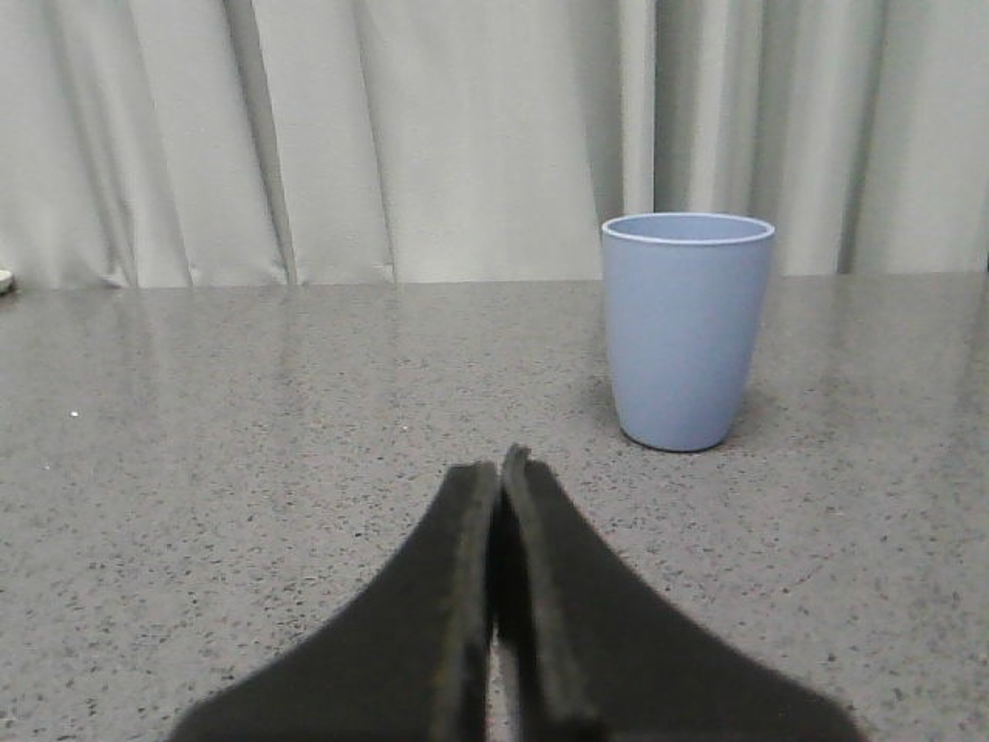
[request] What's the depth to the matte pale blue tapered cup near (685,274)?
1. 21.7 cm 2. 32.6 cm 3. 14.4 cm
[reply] 2. 32.6 cm
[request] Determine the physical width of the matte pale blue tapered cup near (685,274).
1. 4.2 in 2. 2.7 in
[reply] 2. 2.7 in
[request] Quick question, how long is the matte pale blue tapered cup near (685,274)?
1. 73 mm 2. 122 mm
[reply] 2. 122 mm
